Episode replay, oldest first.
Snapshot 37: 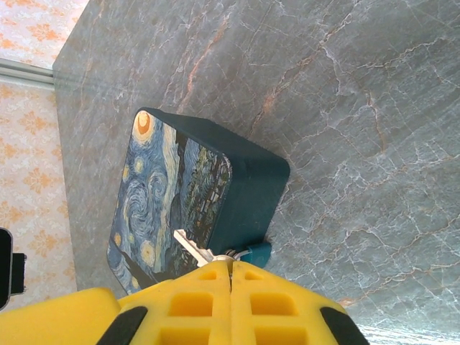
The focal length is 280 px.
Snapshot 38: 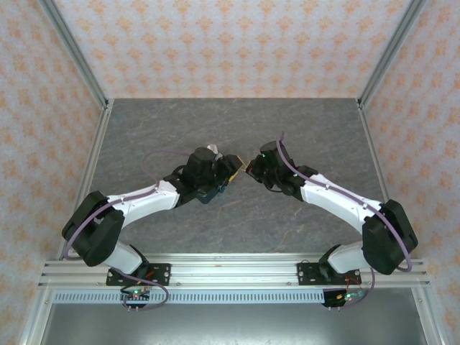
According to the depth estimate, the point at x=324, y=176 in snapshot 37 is 0.212 m from the camera.
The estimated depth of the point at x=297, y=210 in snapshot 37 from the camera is 0.228 m.
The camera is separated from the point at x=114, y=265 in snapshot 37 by 0.285 m.
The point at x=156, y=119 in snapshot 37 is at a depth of 0.228 m.
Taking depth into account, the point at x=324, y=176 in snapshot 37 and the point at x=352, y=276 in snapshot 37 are 0.075 m apart.
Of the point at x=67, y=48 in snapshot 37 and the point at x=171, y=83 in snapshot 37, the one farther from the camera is the point at x=67, y=48 in snapshot 37.
